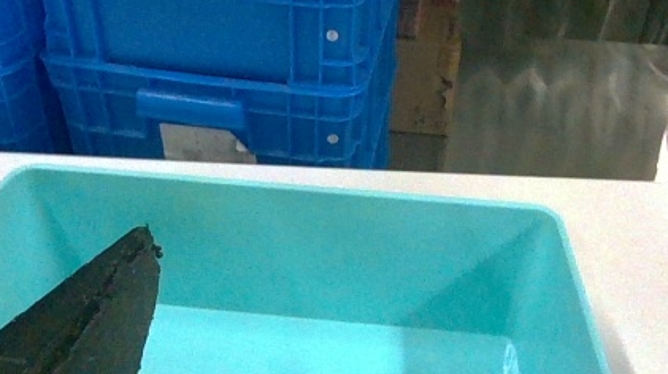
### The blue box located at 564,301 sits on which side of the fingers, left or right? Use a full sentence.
To reach the blue box located at 564,301, the hand has to go right.

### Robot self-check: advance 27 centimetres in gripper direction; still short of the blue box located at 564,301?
No.

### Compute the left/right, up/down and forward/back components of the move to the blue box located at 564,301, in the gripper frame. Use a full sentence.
In the end effector's own frame, reaching the blue box located at 564,301 takes a move of 8.8 centimetres to the right, 16.7 centimetres down and 14.8 centimetres forward.

